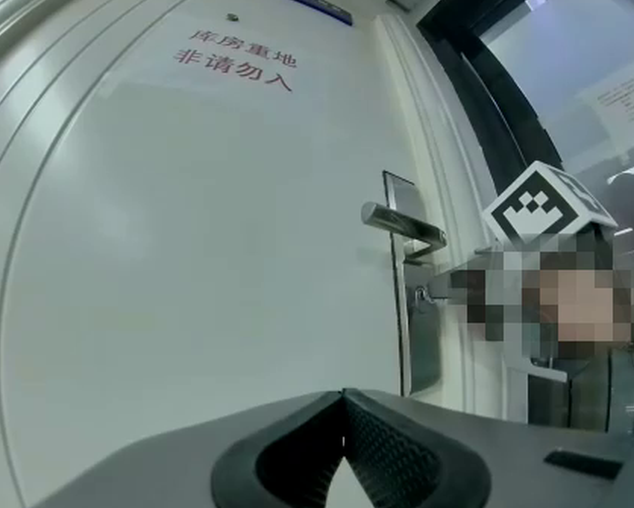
Q: I want to know how far the spot at pixel (390,261) is from the camera.
A: 29.8 cm
Q: Is the spot at pixel (166,93) in front of the spot at pixel (490,432), as seen from the camera? (Y/N)
A: N
Q: Tell me by how much the spot at pixel (366,70) is farther from the camera than the spot at pixel (305,376).
A: 24.6 cm
Q: Estimate the camera's range to the spot at pixel (290,188).
A: 26.9 cm
